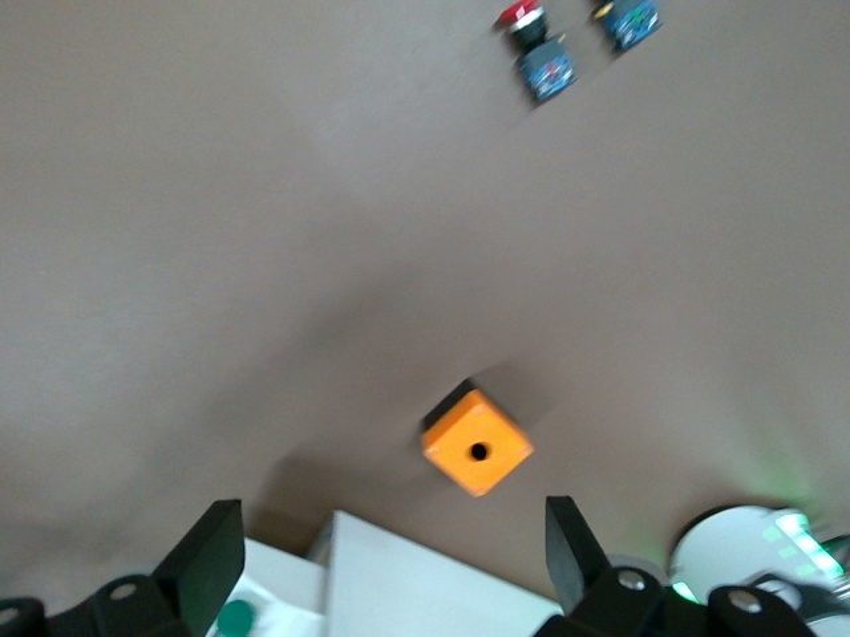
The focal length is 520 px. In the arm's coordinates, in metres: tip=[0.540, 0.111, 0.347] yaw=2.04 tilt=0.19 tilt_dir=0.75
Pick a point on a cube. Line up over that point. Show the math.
Cube: at (477, 449)
Where the gripper would land: (393, 275)
Gap right in the image ≈ 0.078 m
Gap up in the image ≈ -0.167 m
Image right, in the arm's axes = (cos(yaw), sin(yaw)) = (cos(2.04), sin(2.04)) = (-0.452, 0.892)
Image up, in the arm's axes = (-sin(yaw), cos(yaw)) = (-0.892, -0.452)
Move = gap right · image right + gap up · image up = 0.078 · (-0.452, 0.892) + (-0.167) · (-0.892, -0.452) = (0.114, 0.145) m
New position = tip + move = (0.540, 0.111) + (0.114, 0.145) = (0.654, 0.256) m
Length of the move = √(0.114² + 0.145²) = 0.184 m
Already lined up (within 0.02 m)? 0.184 ≥ 0.02, so no
